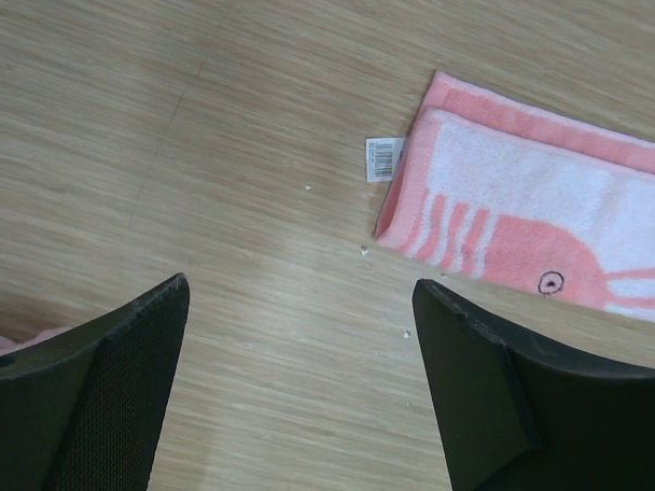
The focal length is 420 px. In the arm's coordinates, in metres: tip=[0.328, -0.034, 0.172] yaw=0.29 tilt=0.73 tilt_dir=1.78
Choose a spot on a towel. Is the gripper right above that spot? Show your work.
Towel: pixel (511, 210)
Where the gripper would land: (291, 226)
Error right in the image ≈ 0.160 m
Error up in the image ≈ 0.012 m
Image right, in the arm's axes = (cos(yaw), sin(yaw)) = (cos(0.29), sin(0.29)) = (0.958, 0.286)
Image up, in the arm's axes = (-sin(yaw), cos(yaw)) = (-0.286, 0.958)
Move = error right × image right + error up × image up = 0.160 × (0.958, 0.286) + 0.012 × (-0.286, 0.958) = (0.150, 0.057) m
Goal = tip + move = (0.328, -0.034) + (0.150, 0.057) = (0.478, 0.023) m
Length of the move = √(0.150² + 0.057²) = 0.160 m
Lined up (within 0.02 m)? 0.160 ≥ 0.02, so no
